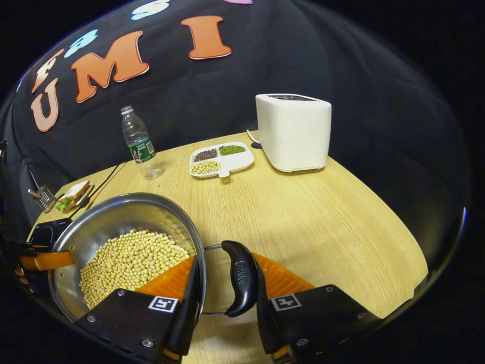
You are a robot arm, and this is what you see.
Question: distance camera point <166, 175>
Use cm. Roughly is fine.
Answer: around 40 centimetres

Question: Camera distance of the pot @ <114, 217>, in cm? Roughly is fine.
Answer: around 20 centimetres

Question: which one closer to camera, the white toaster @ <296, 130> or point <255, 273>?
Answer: point <255, 273>

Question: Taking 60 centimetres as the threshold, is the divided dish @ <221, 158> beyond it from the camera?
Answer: nope

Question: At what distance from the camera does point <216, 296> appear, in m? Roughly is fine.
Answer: around 0.15 metres

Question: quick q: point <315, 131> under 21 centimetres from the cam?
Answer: nope

